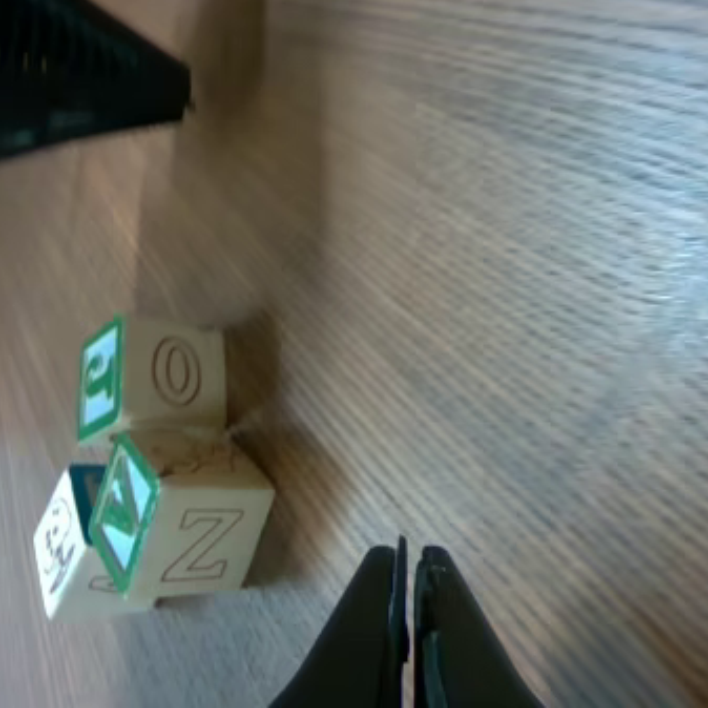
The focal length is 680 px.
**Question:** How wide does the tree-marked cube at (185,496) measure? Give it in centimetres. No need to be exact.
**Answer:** approx. 4 cm

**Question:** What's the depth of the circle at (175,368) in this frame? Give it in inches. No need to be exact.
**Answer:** approx. 7 in

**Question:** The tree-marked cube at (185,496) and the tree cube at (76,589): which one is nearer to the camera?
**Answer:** the tree-marked cube

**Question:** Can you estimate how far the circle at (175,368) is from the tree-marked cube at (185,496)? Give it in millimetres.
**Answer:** approx. 42 mm

